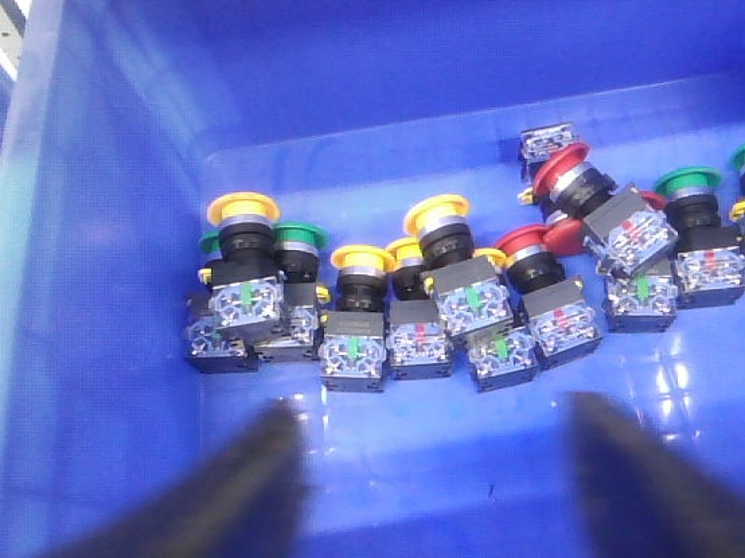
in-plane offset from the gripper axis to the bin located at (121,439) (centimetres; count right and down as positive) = -12.7, 8.5
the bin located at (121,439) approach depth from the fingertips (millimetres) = 145
